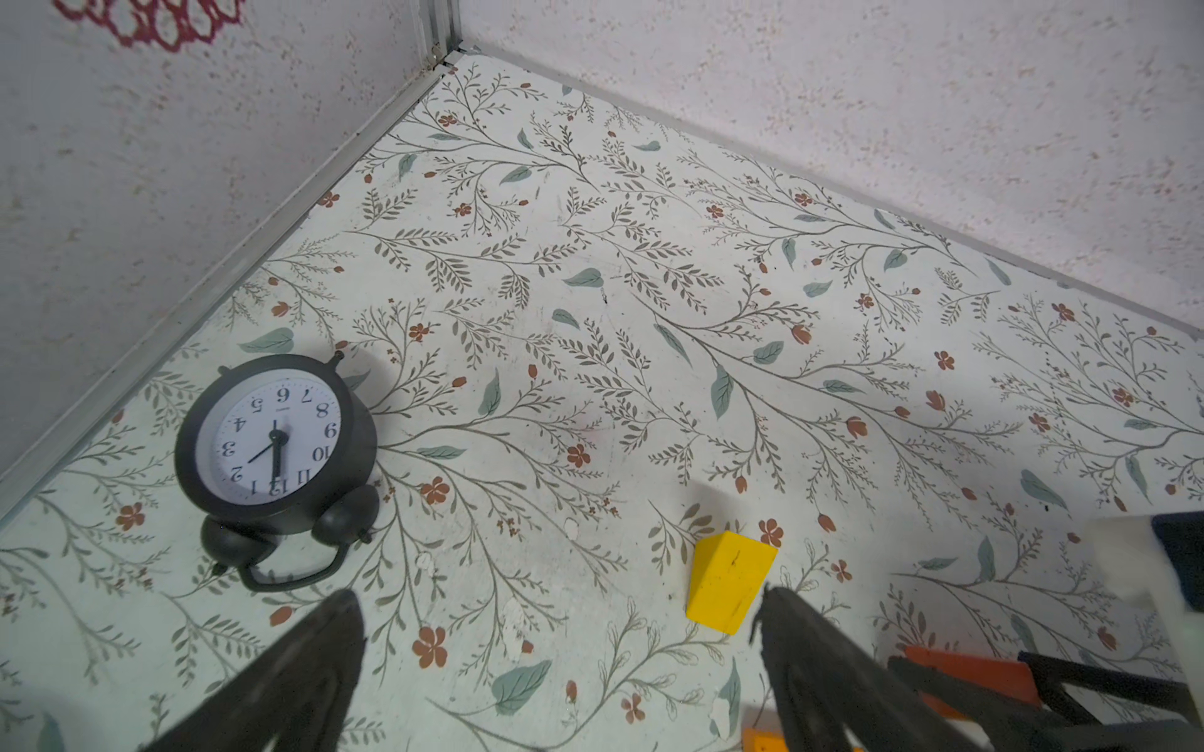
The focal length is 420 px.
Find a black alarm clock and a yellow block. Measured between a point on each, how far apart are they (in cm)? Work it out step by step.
Black alarm clock: pixel (278, 432), depth ≈ 22.8 cm
Yellow block: pixel (734, 559), depth ≈ 22.5 cm
Offset across the image ≈ 25.2 cm
Depth offset = 22.8 - 22.5 = 0.3 cm
Straight-line distance = sqrt(offset across the image^2 + depth offset^2) = sqrt(25.2^2 + 0.3^2) = 25.2 cm
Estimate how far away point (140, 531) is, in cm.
23.2
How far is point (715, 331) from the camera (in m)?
0.327
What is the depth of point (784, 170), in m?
0.417
